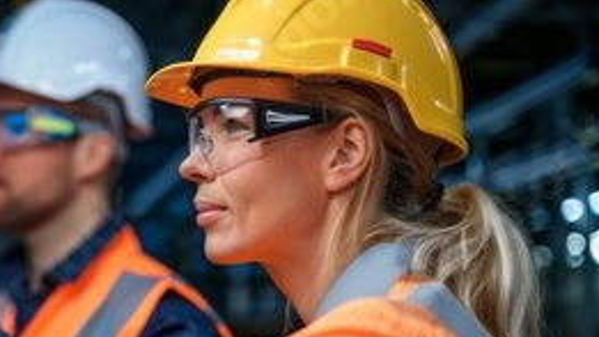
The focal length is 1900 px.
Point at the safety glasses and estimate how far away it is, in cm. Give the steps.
Location: (249, 120)
Edge pixels: (187, 127), (343, 115)
Apparent size = √((343 − 187)² + (127 − 115)²) = 156 px
Physical size ≈ 13.8 cm
Distance from the camera = focal length × physical size / apparent size = 1900 × 13.8 / 156 = 168.1 cm
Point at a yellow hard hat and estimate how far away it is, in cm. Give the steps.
Location: (333, 42)
Edge pixels: (214, 24), (455, 63)
Apparent size = √((455 − 214)² + (63 − 24)²) = 244 px
Physical size ≈ 21.6 cm
Distance from the camera = focal length × physical size / apparent size = 1900 × 21.6 / 244 = 168.2 cm
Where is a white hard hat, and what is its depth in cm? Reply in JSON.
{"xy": [63, 58], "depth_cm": 243.7}
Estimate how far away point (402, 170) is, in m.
1.70
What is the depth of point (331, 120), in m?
1.67
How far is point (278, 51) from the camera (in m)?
1.67
